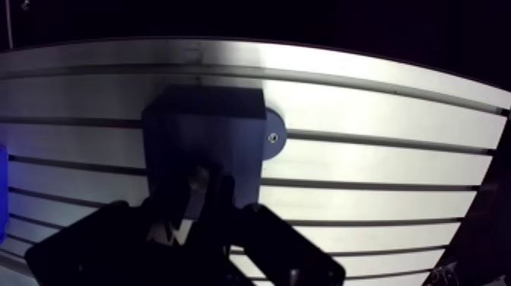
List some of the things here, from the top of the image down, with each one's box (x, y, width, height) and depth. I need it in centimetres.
dark blue box: [142, 86, 124, 133]; 16.7 cm
blue round disc: [263, 108, 24, 52]; 23.2 cm

